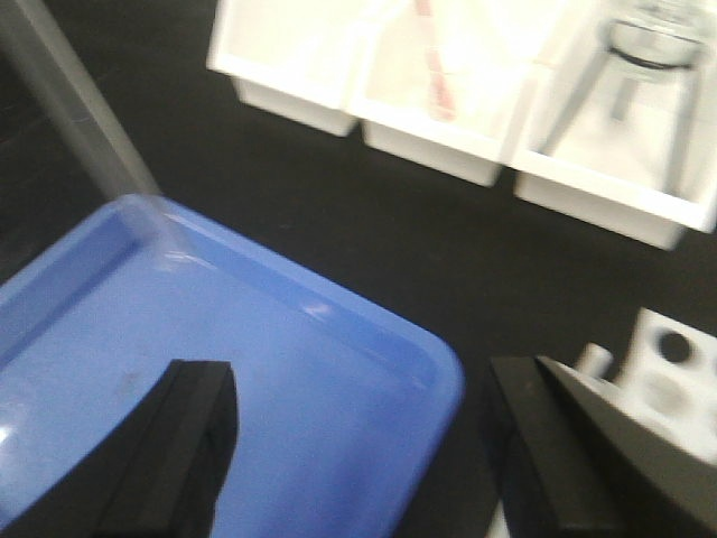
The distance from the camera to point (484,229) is 50 cm.
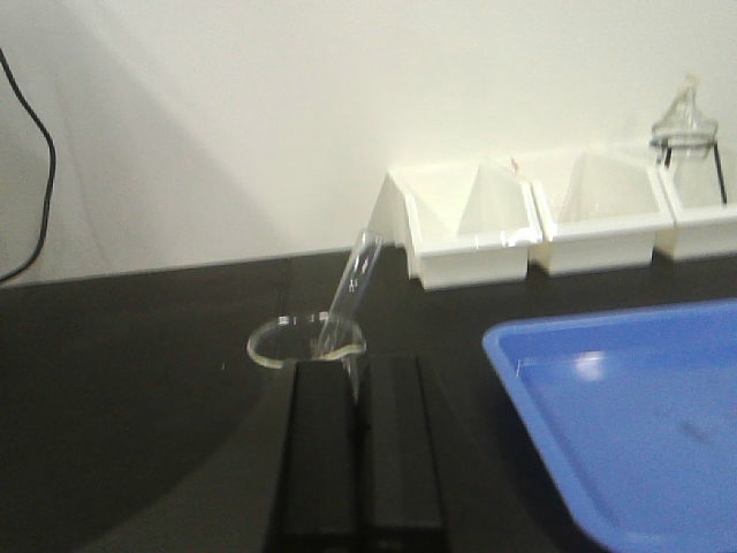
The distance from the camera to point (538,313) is 61 cm.
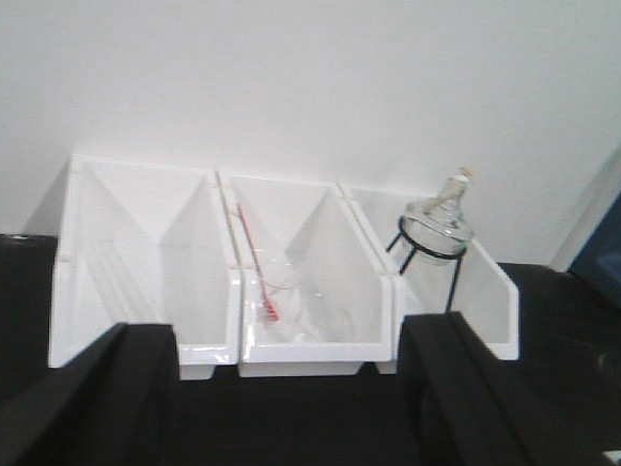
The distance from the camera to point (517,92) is 67 cm.
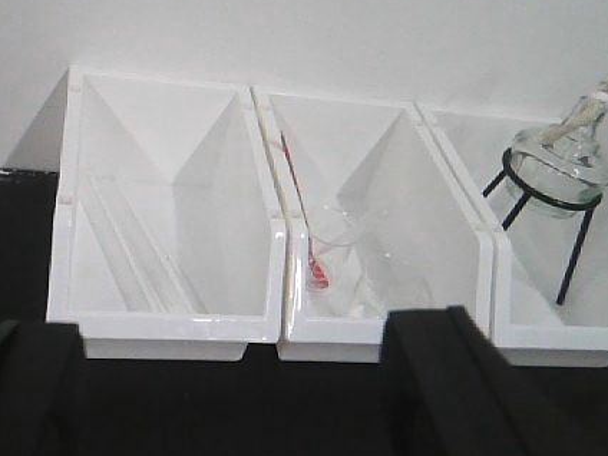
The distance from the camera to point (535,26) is 64 cm.
